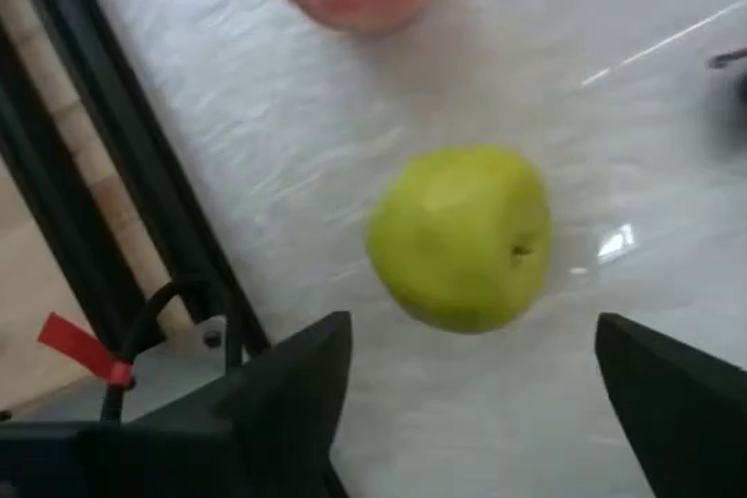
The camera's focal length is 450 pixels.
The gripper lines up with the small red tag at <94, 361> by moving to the left.
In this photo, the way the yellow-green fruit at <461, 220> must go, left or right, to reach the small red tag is left.
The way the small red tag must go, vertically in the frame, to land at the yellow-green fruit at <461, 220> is up.
